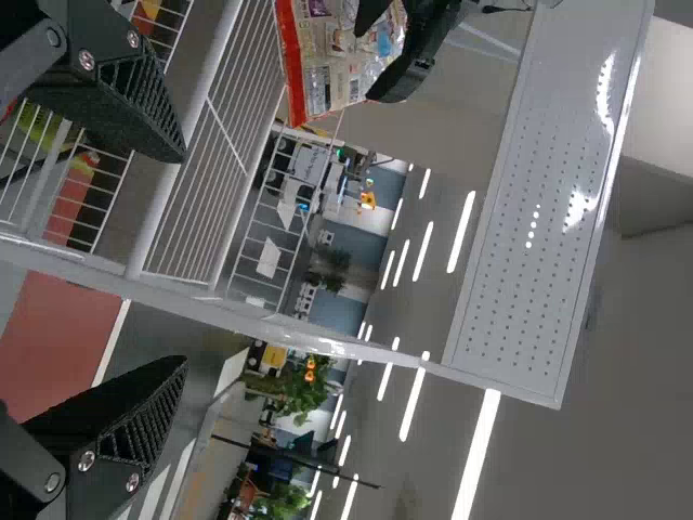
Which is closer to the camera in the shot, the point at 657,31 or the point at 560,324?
the point at 560,324

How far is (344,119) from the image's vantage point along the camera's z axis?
2200 mm

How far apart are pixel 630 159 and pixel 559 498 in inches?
73.56

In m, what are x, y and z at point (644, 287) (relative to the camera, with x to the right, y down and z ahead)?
(1.557, 0.161, 2.243)

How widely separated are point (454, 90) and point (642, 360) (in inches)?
64.13

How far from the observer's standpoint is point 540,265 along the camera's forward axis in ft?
2.10

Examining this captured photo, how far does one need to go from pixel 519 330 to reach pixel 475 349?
72 mm

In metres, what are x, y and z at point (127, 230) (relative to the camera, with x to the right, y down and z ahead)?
(-0.349, -0.042, 0.660)

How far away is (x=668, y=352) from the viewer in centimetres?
197.5

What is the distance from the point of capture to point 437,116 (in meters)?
1.88

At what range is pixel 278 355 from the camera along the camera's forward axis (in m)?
7.99

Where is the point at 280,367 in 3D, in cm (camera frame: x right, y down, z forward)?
(-133.1, 209.3, 807.0)

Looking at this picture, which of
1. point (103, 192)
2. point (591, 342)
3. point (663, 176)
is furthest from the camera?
point (591, 342)

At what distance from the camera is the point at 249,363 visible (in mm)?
7941

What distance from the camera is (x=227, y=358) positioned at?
6.09 metres

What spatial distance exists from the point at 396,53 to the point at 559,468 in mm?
2647

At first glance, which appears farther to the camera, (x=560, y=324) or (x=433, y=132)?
(x=433, y=132)

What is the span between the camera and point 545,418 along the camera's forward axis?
107.44 inches

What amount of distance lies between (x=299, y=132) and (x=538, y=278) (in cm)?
219.7

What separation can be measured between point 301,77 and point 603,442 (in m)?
2.45

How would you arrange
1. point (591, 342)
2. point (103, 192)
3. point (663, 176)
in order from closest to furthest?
point (103, 192) → point (663, 176) → point (591, 342)

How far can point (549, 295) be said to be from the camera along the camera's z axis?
635 millimetres
